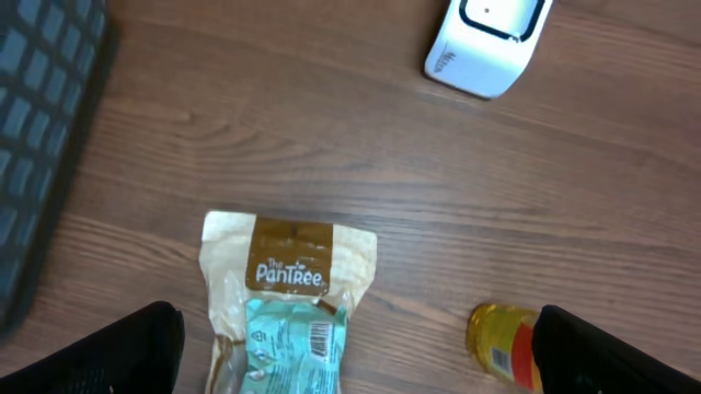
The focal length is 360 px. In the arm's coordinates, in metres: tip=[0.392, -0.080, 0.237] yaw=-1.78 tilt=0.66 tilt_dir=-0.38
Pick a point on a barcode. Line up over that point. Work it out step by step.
Barcode: at (320, 327)
Spot straight below the gripper: (318, 284)
Error right in the picture ≈ 0.002 m
Error up in the picture ≈ -0.031 m
Picture right, in the arm's axes = (cos(yaw), sin(yaw)) = (cos(-1.78), sin(-1.78)) = (-0.208, -0.978)
Picture up, in the arm's axes = (-sin(yaw), cos(yaw)) = (0.978, -0.208)
Move = error right · picture right + error up · picture up = 0.002 · (-0.208, -0.978) + (-0.031) · (0.978, -0.208) = (-0.031, 0.004) m
Target = tip + move = (0.392, -0.080) + (-0.031, 0.004) = (0.361, -0.076) m
Length of the move = √((-0.031)² + 0.004²) = 0.031 m
Lined up to begin with (within 0.02 m)? 0.031 ≥ 0.02, so no
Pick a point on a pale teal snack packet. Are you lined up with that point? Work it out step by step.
Pale teal snack packet: at (296, 337)
Spot straight below the gripper: (318, 284)
Error right in the picture ≈ -0.016 m
Error up in the picture ≈ -0.038 m
Picture right, in the arm's axes = (cos(yaw), sin(yaw)) = (cos(-1.78), sin(-1.78)) = (-0.208, -0.978)
Picture up, in the arm's axes = (-sin(yaw), cos(yaw)) = (0.978, -0.208)
Move = error right · picture right + error up · picture up = -0.016 · (-0.208, -0.978) + (-0.038) · (0.978, -0.208) = (-0.034, 0.024) m
Target = tip + move = (0.392, -0.080) + (-0.034, 0.024) = (0.358, -0.056) m
Length of the move = √((-0.034)² + 0.024²) = 0.042 m
Lined up (within 0.02 m)? 0.042 ≥ 0.02, so no
